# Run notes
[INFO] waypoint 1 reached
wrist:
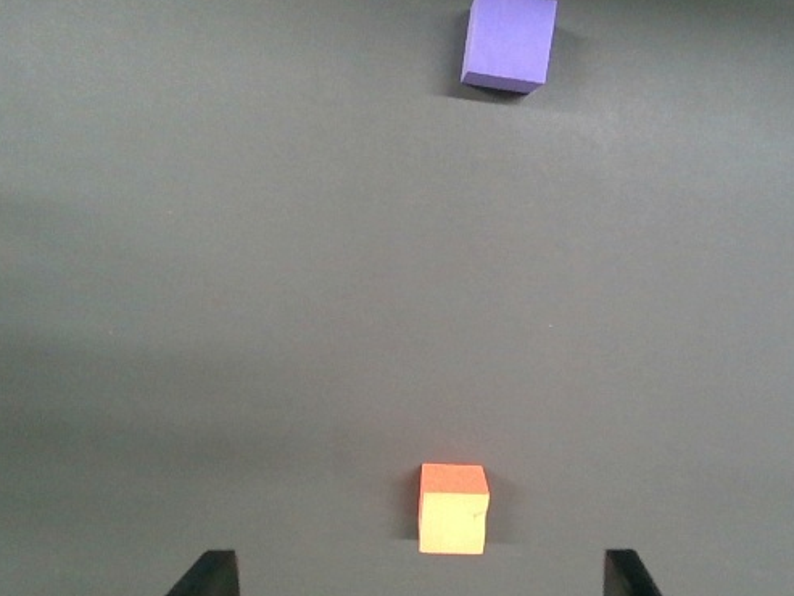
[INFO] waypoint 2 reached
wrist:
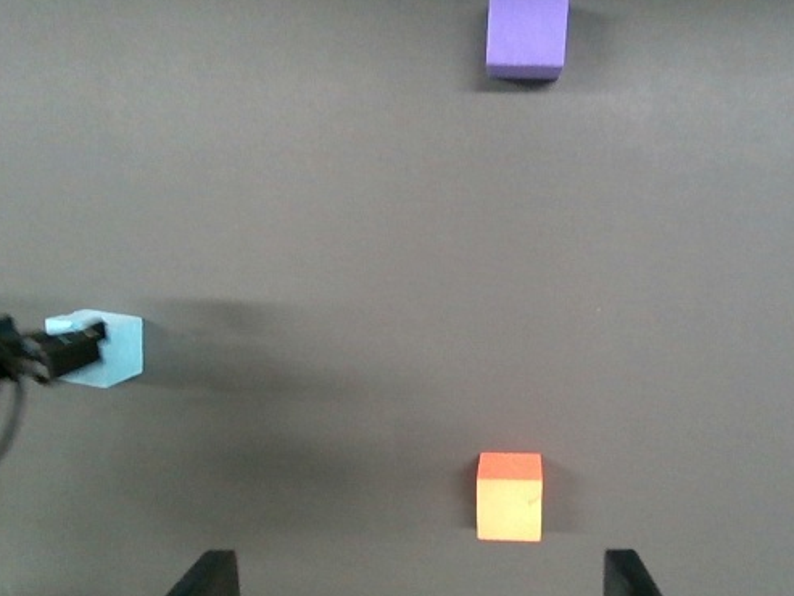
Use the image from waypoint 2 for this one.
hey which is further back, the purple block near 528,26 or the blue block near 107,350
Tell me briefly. Looks like the blue block.
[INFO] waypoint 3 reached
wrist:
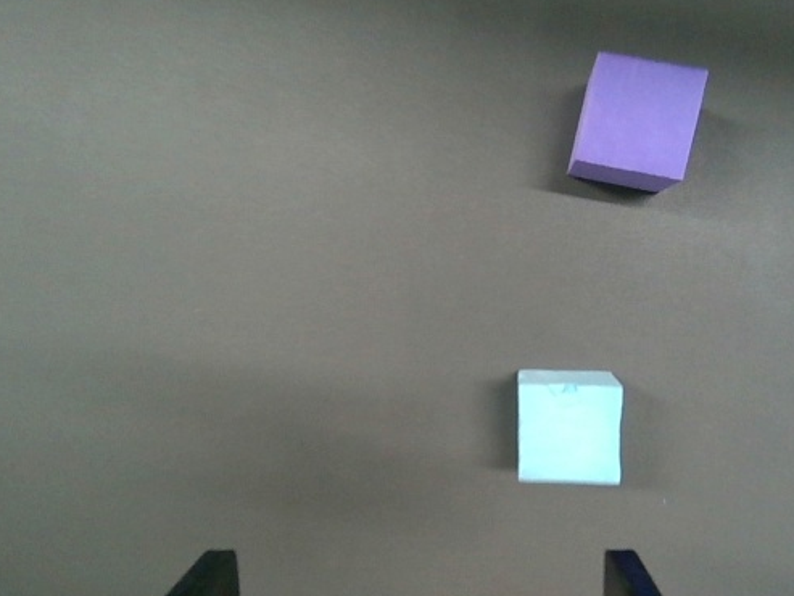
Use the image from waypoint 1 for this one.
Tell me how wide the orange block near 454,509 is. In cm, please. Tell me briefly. Roughly 6.5 centimetres.
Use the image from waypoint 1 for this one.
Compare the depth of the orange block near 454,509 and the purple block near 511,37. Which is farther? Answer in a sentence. The orange block is deeper.
